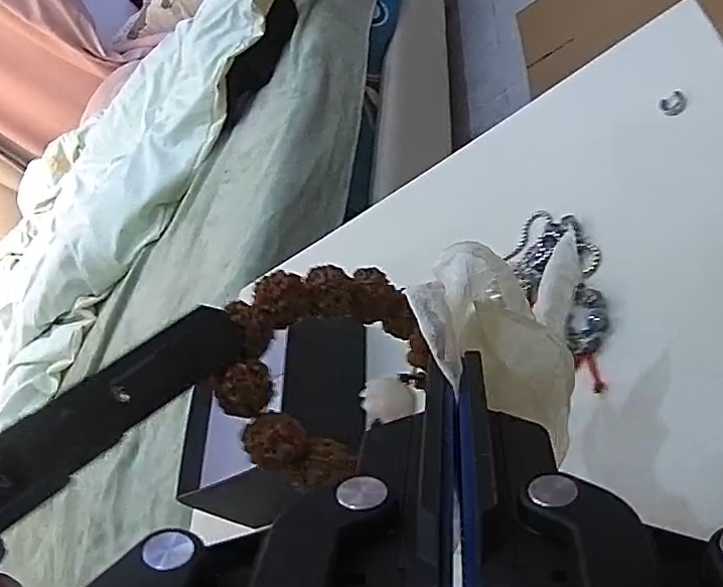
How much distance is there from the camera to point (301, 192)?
0.708m

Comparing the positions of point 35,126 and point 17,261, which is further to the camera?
point 35,126

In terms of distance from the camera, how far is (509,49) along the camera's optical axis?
1301mm

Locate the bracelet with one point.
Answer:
(334, 289)

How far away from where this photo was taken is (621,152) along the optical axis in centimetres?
29.0

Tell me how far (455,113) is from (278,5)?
0.530 metres

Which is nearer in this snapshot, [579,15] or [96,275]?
[96,275]

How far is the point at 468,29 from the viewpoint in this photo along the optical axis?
148.9cm

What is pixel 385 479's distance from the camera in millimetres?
93

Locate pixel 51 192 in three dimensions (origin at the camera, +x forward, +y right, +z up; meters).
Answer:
(1.612, -0.901, 0.259)

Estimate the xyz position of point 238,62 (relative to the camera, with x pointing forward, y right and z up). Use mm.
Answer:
(908, -201, 353)

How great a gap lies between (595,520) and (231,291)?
0.554 m

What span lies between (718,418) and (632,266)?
8.6 centimetres

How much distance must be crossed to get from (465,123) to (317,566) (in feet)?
4.257

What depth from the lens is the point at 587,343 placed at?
0.252 m

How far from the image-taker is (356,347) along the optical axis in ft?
1.245

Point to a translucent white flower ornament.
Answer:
(515,343)

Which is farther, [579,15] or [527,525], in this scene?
[579,15]

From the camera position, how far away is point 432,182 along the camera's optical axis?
0.416 m
